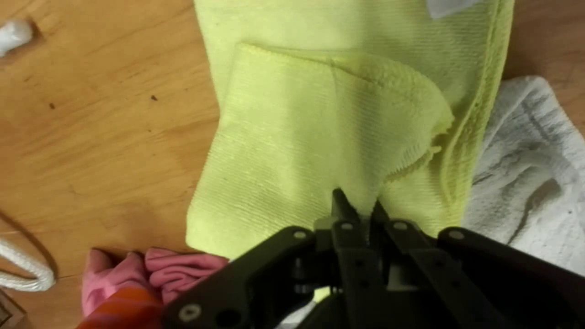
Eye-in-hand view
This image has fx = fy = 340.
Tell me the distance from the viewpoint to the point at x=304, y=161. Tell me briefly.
Maybe 179 mm.
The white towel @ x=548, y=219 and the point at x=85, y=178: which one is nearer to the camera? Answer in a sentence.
The white towel @ x=548, y=219 is closer.
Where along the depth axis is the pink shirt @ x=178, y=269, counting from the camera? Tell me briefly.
Somewhere near 308 mm.
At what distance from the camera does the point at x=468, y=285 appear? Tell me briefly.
87 mm from the camera.
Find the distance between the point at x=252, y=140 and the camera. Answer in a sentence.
It's 189 mm away.
